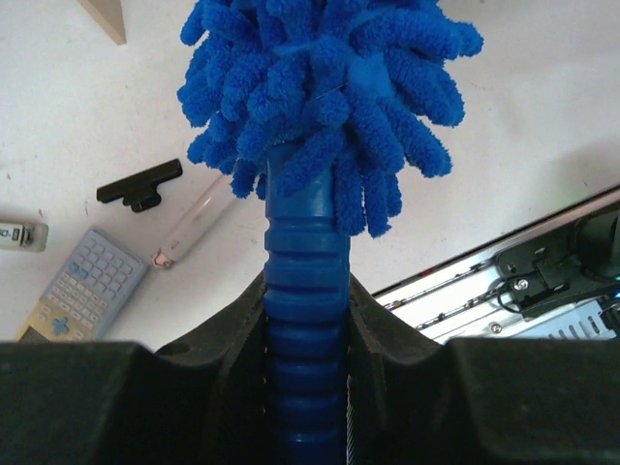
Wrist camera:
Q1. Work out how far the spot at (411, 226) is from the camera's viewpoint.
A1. 40.4 cm

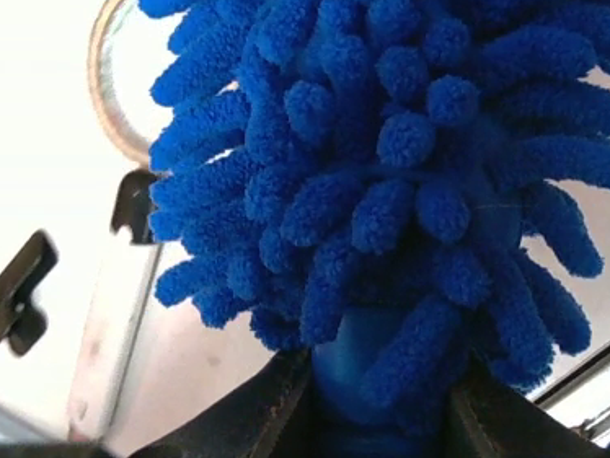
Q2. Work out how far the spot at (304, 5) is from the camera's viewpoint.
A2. 10.3 cm

